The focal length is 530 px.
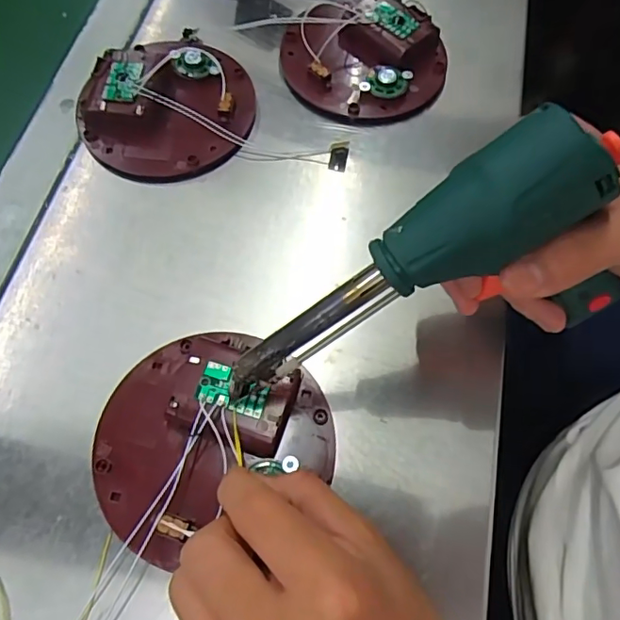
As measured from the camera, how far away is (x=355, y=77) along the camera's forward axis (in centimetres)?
46.0

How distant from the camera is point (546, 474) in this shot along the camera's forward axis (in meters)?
0.365

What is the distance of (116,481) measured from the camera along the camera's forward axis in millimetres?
269

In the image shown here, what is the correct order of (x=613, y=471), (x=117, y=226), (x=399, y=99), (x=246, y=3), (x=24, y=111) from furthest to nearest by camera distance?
1. (x=24, y=111)
2. (x=246, y=3)
3. (x=399, y=99)
4. (x=117, y=226)
5. (x=613, y=471)

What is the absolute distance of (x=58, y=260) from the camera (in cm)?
32.9

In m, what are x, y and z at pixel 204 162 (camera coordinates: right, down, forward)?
(-0.070, -0.099, 0.357)

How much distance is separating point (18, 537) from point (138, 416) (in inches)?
3.10

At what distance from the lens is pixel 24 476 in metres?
0.273

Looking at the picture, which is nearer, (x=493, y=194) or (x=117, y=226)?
(x=493, y=194)

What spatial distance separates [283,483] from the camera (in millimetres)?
233

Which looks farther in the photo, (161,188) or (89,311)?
(161,188)

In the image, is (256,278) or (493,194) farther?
(256,278)

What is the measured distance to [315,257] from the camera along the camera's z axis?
0.334 meters

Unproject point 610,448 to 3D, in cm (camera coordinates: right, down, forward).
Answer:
(18.2, 8.4, 32.3)

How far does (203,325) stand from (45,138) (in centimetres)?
19.0

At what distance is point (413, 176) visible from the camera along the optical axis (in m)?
0.360

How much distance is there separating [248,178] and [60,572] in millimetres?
249

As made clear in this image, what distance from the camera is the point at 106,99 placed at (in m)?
0.357

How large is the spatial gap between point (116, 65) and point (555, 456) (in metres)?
0.406

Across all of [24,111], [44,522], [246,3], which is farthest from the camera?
[24,111]

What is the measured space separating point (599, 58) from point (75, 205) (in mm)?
1251

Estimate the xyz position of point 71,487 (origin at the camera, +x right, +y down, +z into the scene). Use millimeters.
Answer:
(-122, 90, 271)

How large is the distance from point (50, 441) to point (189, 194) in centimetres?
17.1
